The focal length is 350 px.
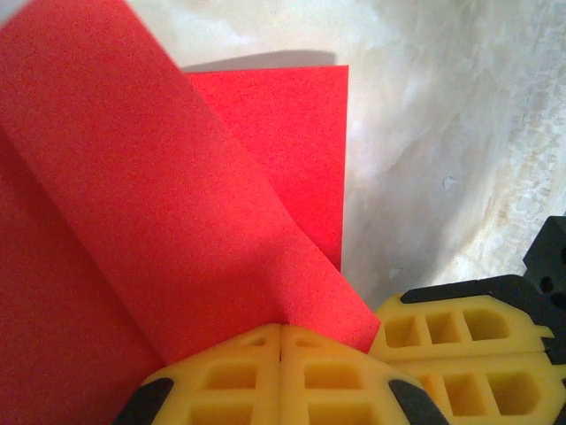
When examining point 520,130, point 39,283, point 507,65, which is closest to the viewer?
point 39,283

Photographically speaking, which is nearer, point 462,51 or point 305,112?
point 305,112

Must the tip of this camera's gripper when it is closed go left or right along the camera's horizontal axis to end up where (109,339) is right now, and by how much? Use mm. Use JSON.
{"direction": "left", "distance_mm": 30}

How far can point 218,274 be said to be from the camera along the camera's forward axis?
7.3 cm

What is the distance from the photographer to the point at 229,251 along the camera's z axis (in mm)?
73

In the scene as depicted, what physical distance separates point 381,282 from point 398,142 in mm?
53

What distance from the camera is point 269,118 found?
0.074 m

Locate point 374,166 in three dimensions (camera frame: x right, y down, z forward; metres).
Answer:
(0.031, -0.015, 0.111)

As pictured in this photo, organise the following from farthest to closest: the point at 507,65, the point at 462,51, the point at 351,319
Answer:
the point at 507,65
the point at 462,51
the point at 351,319

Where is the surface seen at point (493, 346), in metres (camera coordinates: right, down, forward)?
(0.059, 0.036, 0.095)

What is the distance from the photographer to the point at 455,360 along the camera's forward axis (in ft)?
0.314

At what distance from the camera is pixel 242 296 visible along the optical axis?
0.079 meters

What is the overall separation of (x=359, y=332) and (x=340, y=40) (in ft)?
0.274

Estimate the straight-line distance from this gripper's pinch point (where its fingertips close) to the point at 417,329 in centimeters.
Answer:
4.5

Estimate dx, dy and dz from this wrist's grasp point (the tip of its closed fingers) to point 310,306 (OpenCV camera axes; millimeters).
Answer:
(8, -9, 2)

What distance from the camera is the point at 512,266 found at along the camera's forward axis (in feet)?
1.039

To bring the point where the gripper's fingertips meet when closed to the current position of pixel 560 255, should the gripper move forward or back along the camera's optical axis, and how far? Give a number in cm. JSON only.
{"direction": "forward", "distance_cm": 1.9}

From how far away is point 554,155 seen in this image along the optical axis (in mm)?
331

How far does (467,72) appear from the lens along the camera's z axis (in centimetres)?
14.4

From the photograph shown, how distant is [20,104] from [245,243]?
4.5 cm

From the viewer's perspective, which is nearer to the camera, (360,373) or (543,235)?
(360,373)

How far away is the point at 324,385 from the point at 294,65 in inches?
2.75

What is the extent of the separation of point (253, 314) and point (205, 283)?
17 mm

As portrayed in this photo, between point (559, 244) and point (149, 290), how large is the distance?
126 millimetres

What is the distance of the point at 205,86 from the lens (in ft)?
0.207

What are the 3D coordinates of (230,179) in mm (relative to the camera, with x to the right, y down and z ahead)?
(-9, -7, 69)

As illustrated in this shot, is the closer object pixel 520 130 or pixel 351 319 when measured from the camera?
pixel 351 319
